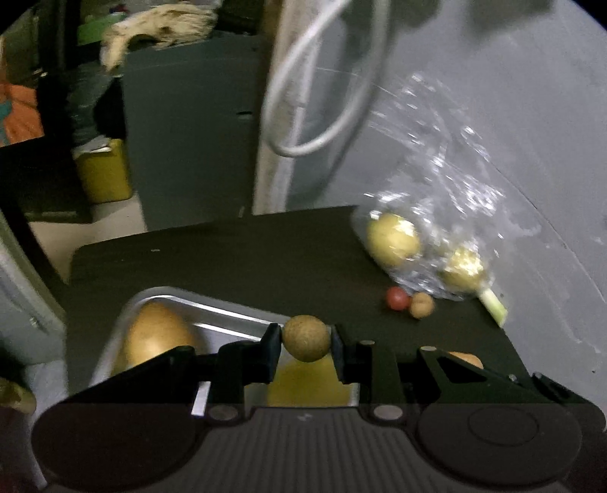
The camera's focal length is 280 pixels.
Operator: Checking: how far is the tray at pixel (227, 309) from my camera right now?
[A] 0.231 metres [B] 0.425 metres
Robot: A
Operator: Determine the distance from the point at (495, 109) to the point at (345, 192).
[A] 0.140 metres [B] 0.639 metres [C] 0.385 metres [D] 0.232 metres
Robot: C
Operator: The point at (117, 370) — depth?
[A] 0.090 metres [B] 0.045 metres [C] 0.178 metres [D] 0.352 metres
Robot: C
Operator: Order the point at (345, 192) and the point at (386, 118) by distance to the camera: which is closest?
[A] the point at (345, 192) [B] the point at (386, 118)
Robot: B
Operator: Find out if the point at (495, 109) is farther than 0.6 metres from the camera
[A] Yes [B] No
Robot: B
